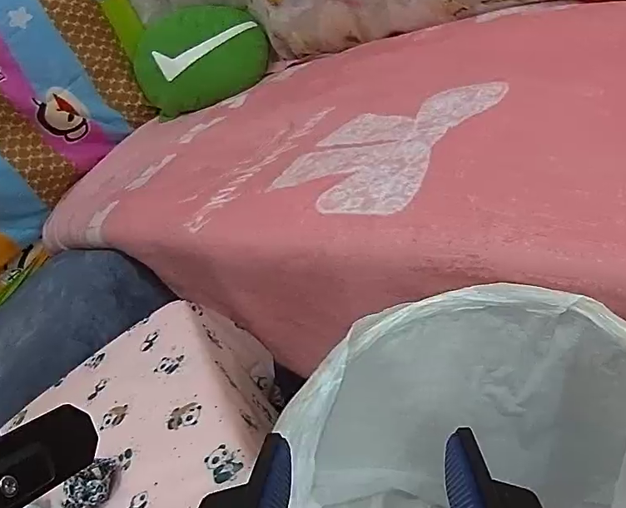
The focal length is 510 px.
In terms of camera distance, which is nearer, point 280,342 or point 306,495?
point 306,495

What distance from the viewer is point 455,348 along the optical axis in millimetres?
367

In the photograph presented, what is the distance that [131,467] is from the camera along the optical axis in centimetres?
38.3

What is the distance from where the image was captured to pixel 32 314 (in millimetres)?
872

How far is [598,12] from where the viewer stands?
64.4cm

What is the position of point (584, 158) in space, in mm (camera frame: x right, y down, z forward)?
(214, -83, 371)

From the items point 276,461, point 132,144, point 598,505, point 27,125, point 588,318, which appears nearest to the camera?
point 276,461

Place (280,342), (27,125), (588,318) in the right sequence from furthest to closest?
(27,125) → (280,342) → (588,318)

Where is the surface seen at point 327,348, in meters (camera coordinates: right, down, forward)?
(0.015, 0.101, 0.547)

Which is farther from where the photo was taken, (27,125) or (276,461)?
(27,125)

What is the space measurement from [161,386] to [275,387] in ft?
0.792

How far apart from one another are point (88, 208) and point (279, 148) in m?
0.507

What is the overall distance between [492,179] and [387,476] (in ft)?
0.840

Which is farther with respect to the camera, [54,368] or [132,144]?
[132,144]

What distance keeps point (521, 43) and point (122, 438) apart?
691 millimetres

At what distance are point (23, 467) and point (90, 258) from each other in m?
0.883

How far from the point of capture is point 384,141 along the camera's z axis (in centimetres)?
55.6

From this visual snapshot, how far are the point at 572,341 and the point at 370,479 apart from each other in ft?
0.591

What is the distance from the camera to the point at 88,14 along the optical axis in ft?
3.698

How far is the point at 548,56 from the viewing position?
567 millimetres

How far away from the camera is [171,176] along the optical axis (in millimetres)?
853

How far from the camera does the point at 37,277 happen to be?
1040mm

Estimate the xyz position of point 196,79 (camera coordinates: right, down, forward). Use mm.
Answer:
(-295, -440, 1221)
